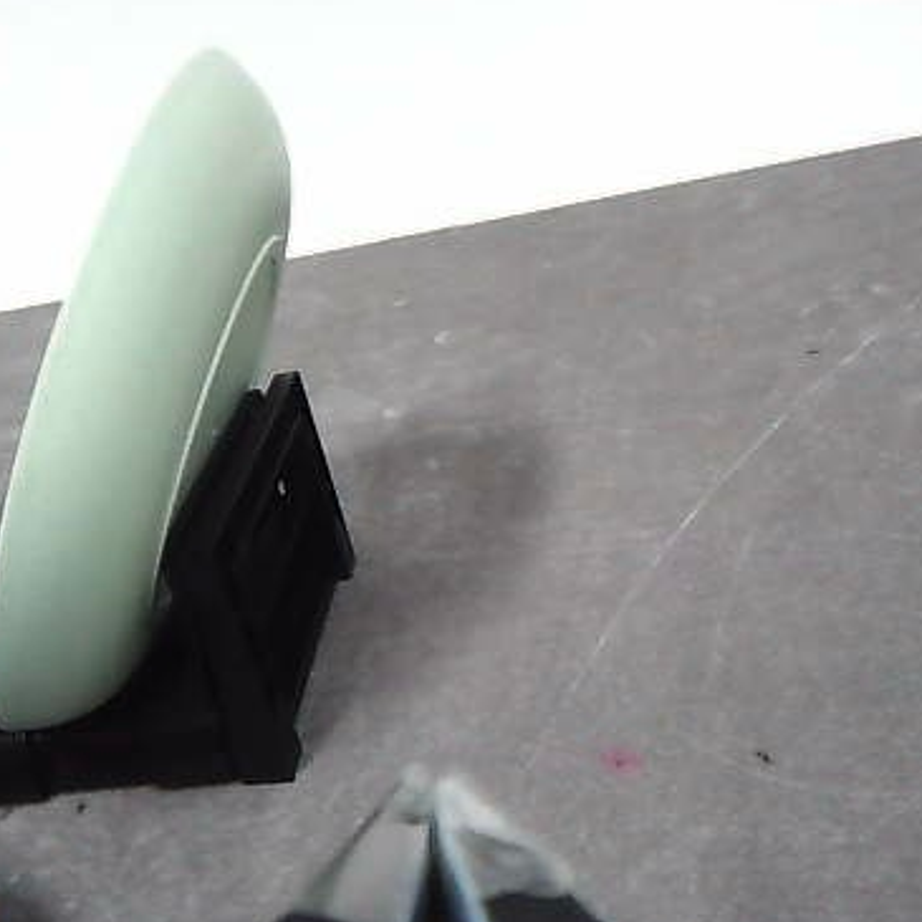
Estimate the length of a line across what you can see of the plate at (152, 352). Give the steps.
Real size ≈ 17.5 cm
Edge pixels: (2, 725), (261, 94)
Size in pixels = √((261 - 2)² + (725 - 94)²) = 682 px
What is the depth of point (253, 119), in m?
0.290
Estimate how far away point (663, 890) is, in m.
0.268
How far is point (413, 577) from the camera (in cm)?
40.4
